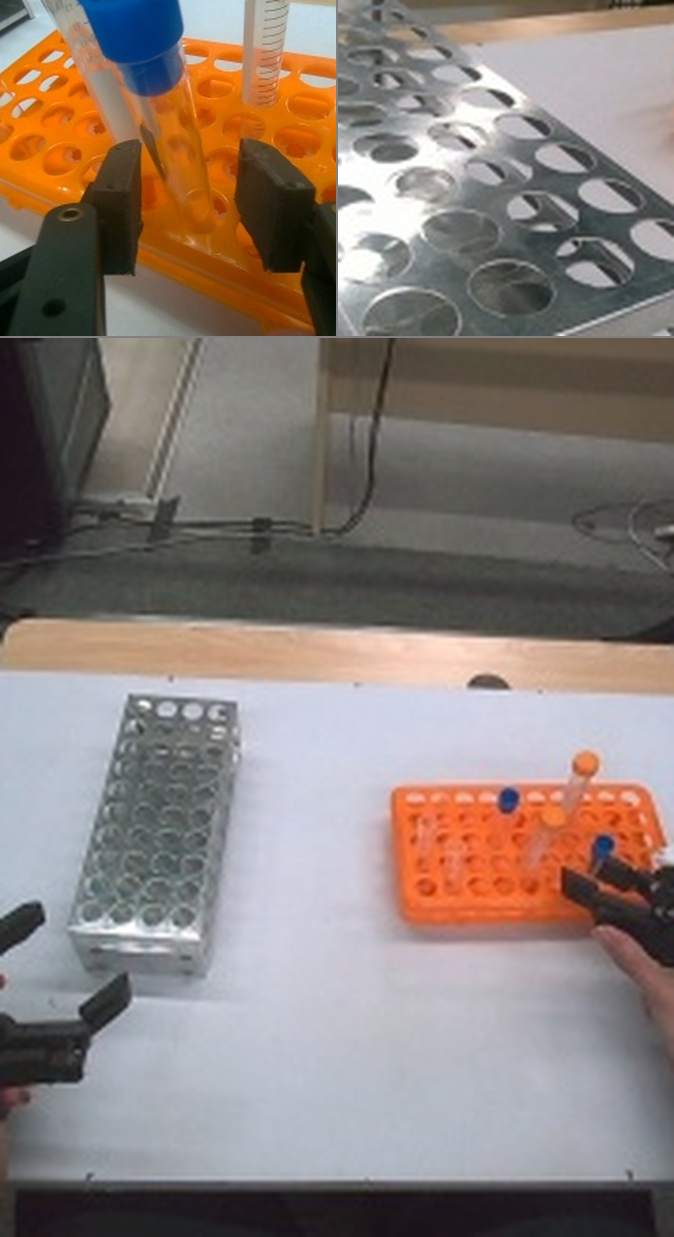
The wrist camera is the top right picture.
farther from camera: the surface at [416, 164] or the silver metal rack near [429, 229]?
surface at [416, 164]
Guess how far the surface at [576, 97] is from the lens. Use centimetres. Leave out the unit.
44
How far from the camera would you say the surface at [653, 235] is? Use centimetres. Leave out the unit.
17
depth check: the surface at [663, 254] vs the surface at [382, 306], which is farther
surface at [663, 254]
Give me the direct distance from the surface at [576, 97] to the surface at [401, 204]. Use centimetres. Leave out the unit.
28
Please give distance of the silver metal rack near [429, 229] from the surface at [382, 306]. Use centimetres. Leave out the unit.
3
Checking: how far is the surface at [549, 278] from my camera right now? Use centimetres. Leave out the unit.
15
Can you measure the surface at [663, 254] to the surface at [549, 278]? Use centimetres. Leave out the unit.
3
